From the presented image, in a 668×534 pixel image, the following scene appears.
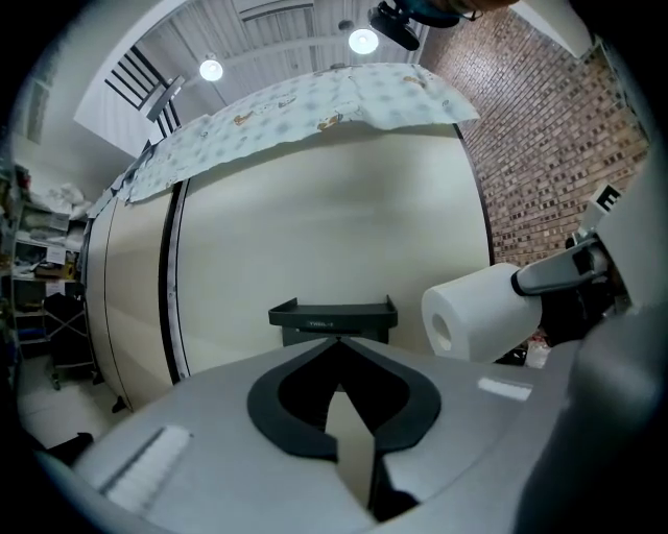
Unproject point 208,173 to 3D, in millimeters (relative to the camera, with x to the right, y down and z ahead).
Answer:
(-427, -309, 402)

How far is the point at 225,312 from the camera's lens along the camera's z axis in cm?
34.9

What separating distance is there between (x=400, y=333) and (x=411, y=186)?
0.953 ft

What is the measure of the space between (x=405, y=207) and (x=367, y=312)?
8.55 inches

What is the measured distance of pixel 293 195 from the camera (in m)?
0.328

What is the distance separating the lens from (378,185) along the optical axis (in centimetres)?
29.4

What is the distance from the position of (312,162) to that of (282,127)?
148mm

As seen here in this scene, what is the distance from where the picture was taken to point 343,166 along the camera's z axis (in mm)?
310

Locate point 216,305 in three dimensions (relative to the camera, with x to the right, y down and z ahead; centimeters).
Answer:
(-31.6, 10.9, 35.8)

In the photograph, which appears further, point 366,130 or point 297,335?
point 366,130

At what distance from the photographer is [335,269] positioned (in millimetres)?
300

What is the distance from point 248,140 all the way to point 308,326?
0.506 meters

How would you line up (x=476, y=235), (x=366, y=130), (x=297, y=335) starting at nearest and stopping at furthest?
(x=297, y=335) → (x=476, y=235) → (x=366, y=130)

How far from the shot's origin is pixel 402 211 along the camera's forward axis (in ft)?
0.925

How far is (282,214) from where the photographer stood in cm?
33.1

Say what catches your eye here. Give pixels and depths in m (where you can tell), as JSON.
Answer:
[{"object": "roll", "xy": [475, 312]}, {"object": "holder", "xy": [334, 316], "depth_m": 0.186}]

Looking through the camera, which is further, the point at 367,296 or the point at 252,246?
the point at 252,246

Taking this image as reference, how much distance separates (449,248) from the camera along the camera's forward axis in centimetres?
26.0
